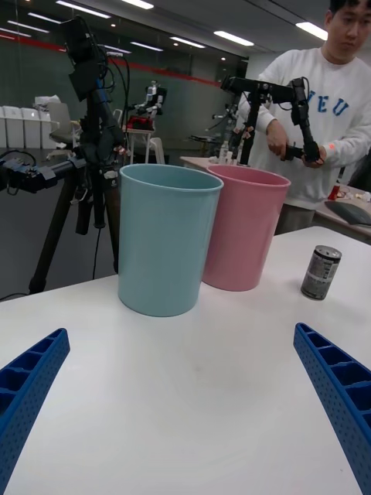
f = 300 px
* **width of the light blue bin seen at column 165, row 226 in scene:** 0.130m.
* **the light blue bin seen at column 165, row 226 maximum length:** 0.246m.
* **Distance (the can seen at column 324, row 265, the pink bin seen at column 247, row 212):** 0.196m.
